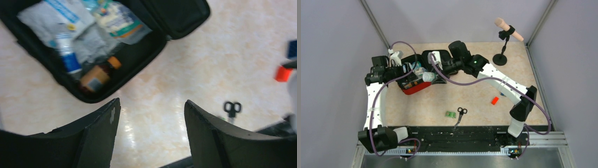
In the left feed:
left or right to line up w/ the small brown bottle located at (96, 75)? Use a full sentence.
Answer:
Horizontally, the small brown bottle located at (96, 75) is offset from the gripper to the left.
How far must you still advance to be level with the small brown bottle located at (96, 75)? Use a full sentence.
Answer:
In the pointing direction, the distance still to close between the jaws and the small brown bottle located at (96, 75) is 136 mm.
